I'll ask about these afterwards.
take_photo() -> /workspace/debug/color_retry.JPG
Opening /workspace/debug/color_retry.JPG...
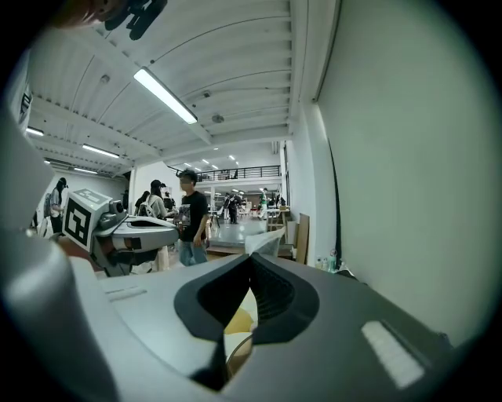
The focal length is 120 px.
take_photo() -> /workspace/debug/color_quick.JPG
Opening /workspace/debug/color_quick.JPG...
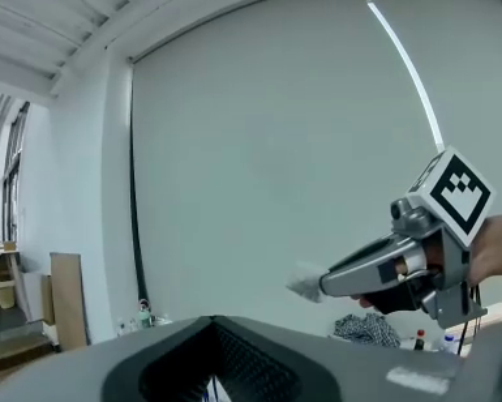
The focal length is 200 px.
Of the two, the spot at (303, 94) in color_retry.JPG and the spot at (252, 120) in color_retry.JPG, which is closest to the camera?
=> It looks like the spot at (303, 94) in color_retry.JPG is nearer.
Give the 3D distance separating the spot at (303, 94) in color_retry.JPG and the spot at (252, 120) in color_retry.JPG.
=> I get 1.21 metres.
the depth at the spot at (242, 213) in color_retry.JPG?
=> It's about 4.42 metres away.
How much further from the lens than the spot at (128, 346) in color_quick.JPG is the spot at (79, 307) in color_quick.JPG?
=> The gap is 0.89 metres.
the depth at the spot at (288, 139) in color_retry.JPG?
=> It's about 2.53 metres away.
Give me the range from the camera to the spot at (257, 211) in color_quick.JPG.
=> 0.98 metres from the camera.
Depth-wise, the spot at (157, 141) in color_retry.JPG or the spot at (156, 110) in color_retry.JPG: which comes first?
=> The spot at (156, 110) in color_retry.JPG is nearer.
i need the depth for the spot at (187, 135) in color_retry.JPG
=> I'd say 2.58 metres.
